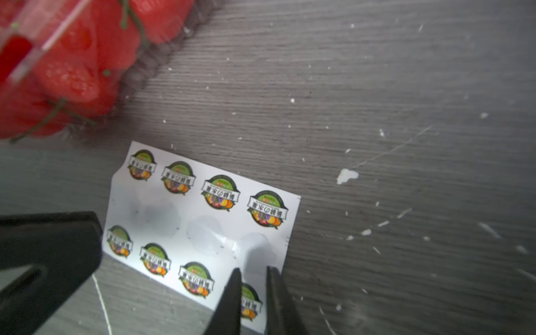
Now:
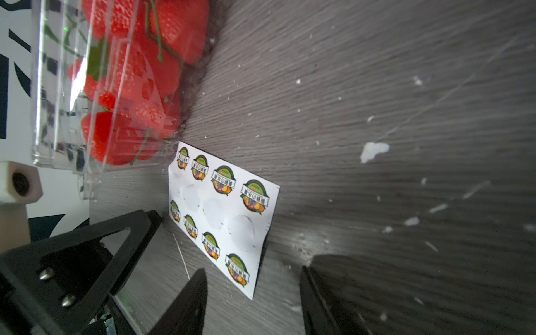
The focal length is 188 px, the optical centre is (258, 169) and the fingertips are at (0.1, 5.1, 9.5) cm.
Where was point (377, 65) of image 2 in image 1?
[358, 112]
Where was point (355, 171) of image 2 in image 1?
[332, 189]
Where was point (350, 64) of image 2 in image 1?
[338, 103]
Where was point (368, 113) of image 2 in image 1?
[347, 146]
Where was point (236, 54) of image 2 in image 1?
[227, 46]
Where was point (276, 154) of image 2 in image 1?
[259, 161]
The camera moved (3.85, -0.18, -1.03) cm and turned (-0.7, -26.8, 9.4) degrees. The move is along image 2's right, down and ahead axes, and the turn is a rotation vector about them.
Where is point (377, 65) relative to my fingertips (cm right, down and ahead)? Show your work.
Same point in image 1: (358, 112)
Lens distortion: small
Corrected for the turn = (358, 112) rotated by (0.7, 26.8, -9.4) degrees = (505, 47)
Parallax in x = 505 - 377 = 128 px
Pixels from centre = 505 - 258 = 247 px
Depth = (focal length * move right - pixels from centre * move ahead) / parallax = (188 * 3.85 - 247 * (-1.03)) / 128 = (723.8 - (-254.41)) / 128 = 978.21 / 128 = 7.6 cm
Right of the camera: about 4.9 cm
Down from the camera: about -4.0 cm
Offset = (right, down, depth) - fingertips = (4.9, -4.0, 7.6) - (0.1, 5.1, 9.5) = (4.8, -9.1, -1.9) cm
Between the fingers? no
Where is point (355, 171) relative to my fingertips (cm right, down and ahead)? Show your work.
Same point in image 1: (332, 189)
Lens distortion: small
Corrected for the turn = (332, 189) rotated by (0.7, 26.8, -9.4) degrees = (472, 168)
Parallax in x = 472 - 355 = 117 px
Pixels from centre = 472 - 258 = 214 px
Depth = (focal length * move right - pixels from centre * move ahead) / parallax = (188 * 3.85 - 214 * (-1.03)) / 117 = (723.8 - (-220.42)) / 117 = 944.22 / 117 = 8.1 cm
Right of the camera = (x - centre x) * depth / focal length = (355 - 258) * 8.1 / 188 = 4.2 cm
Down from the camera = (y - centre y) * depth / focal length = (171 - 169) * 8.1 / 188 = 0.1 cm
Offset = (right, down, depth) - fingertips = (4.2, 0.1, 8.1) - (0.1, 5.1, 9.5) = (4.1, -5.0, -1.4) cm
Between the fingers? no
